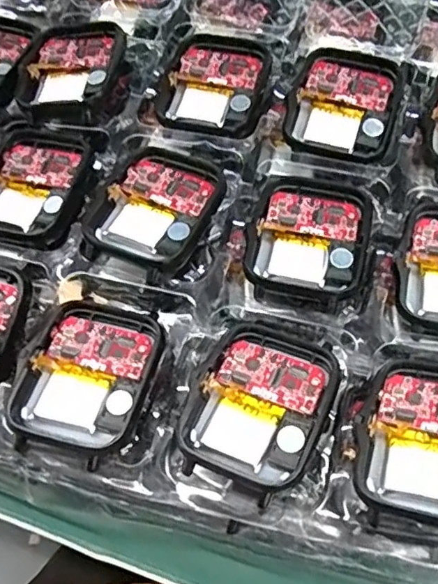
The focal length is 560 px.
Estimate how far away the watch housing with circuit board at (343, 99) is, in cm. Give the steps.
Edge pixels: (288, 96), (395, 118)
Actual size ≈ 4.0 cm
Size in pixels = sqrt((395 - 288)^2 + (118 - 96)^2) = 109 px
Distance = focal length * actual size / size in pixels = 560 * 4.0 / 109 = 20.6 cm
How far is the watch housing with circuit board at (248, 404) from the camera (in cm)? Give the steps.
Edge pixels: (293, 331), (229, 477)
Actual size ≈ 4.5 cm
Size in pixels = sqrt((293 - 229)^2 + (477 - 331)^2) = 159 px
Distance = focal length * actual size / size in pixels = 560 * 4.5 / 159 = 15.8 cm
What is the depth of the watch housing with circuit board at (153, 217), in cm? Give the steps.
Edge pixels: (149, 146), (89, 260)
Actual size ≈ 4.3 cm
Size in pixels = sqrt((149 - 89)^2 + (260 - 146)^2) = 129 px
Distance = focal length * actual size / size in pixels = 560 * 4.3 / 129 = 18.7 cm
